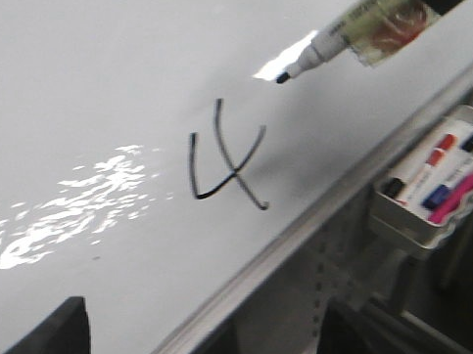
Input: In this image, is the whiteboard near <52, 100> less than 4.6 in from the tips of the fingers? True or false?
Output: False.
